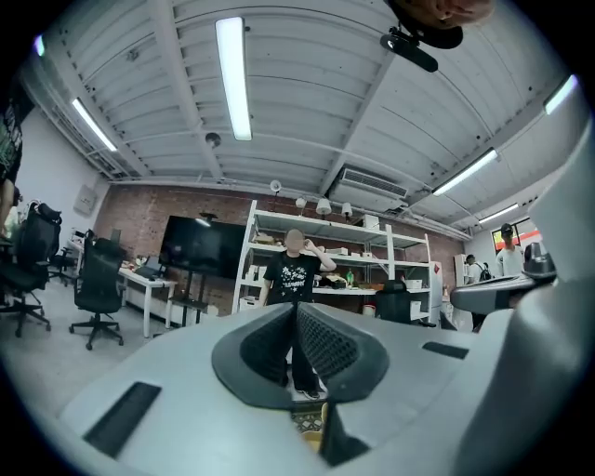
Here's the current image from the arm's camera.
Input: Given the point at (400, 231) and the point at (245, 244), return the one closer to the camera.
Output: the point at (245, 244)
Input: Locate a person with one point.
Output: (294, 274)
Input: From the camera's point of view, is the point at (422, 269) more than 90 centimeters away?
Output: yep
